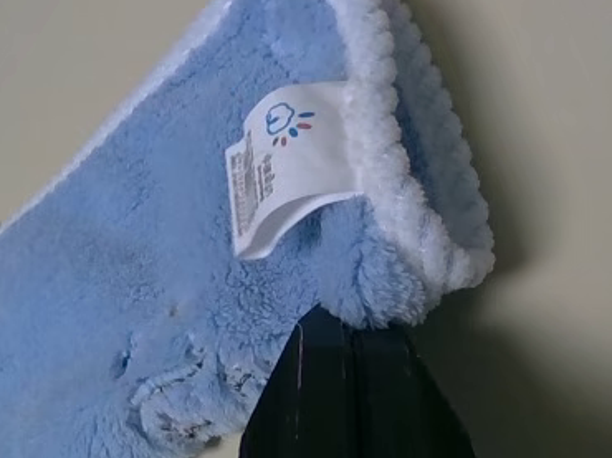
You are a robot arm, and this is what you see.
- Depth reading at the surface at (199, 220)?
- ~17.6 cm
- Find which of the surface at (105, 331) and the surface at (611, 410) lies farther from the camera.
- the surface at (105, 331)
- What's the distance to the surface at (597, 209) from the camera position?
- ~12.1 cm
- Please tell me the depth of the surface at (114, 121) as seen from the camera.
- ~21.6 cm
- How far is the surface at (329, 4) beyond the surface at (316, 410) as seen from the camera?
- ~6.0 cm
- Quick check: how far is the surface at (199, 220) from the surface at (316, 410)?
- ~9.5 cm
